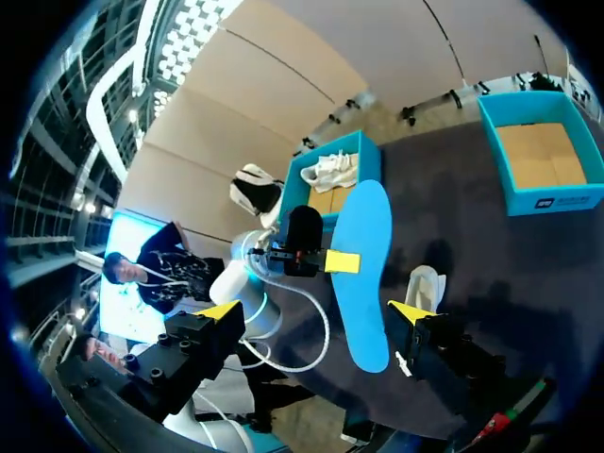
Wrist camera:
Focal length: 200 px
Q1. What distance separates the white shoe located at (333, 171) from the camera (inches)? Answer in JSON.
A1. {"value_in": 27.5}

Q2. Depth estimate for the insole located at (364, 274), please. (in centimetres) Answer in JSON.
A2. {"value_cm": 21.5}

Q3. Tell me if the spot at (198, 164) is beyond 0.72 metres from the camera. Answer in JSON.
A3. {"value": true}

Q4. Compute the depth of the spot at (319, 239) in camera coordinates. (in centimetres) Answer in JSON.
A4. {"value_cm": 33.0}

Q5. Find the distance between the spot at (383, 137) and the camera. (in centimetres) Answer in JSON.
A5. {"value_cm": 165.9}

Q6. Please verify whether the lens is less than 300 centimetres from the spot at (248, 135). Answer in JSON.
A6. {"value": true}

